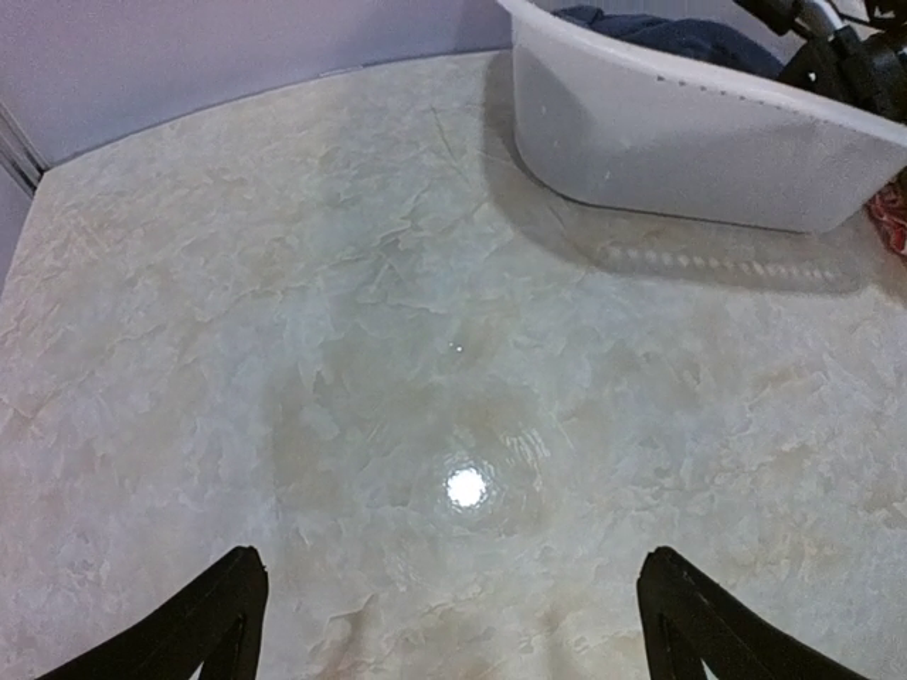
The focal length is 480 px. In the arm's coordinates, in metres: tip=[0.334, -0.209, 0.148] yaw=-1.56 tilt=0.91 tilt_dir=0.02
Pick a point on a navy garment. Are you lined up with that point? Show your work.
Navy garment: at (703, 41)
Spot straight below the gripper: (451, 572)
Gap right in the image ~ 0.217 m
Gap up in the image ~ 0.380 m
Image right, in the arm's axes = (cos(yaw), sin(yaw)) = (cos(-1.56), sin(-1.56)) = (0.011, -1.000)
Image up, in the arm's axes = (-sin(yaw), cos(yaw)) = (1.000, 0.011)
Move = gap right * image right + gap up * image up = 0.217 * (0.011, -1.000) + 0.380 * (1.000, 0.011) = (0.382, -0.213) m
Goal = tip + move = (0.334, -0.209) + (0.382, -0.213) = (0.716, -0.422) m
Length of the move = sqrt(0.382**2 + (-0.213)**2) = 0.437 m
Lined up (within 0.02 m)? 0.437 >= 0.02, so no
